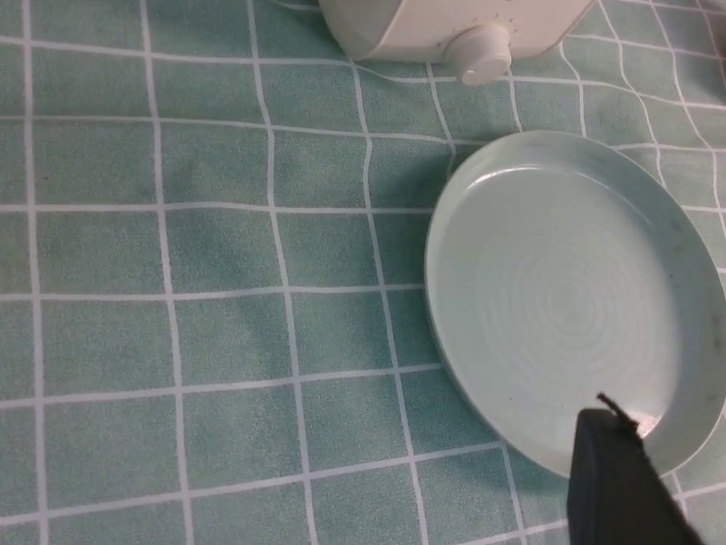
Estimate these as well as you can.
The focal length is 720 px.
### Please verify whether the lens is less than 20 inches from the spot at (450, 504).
yes

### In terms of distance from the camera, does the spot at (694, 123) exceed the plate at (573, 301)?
yes

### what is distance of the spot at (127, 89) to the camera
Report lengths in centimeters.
I'd say 32 centimeters.

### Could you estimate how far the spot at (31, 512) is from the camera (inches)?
About 10 inches.

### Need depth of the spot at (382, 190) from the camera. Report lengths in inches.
Approximately 14 inches.

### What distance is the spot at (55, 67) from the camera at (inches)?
Roughly 12 inches from the viewpoint.

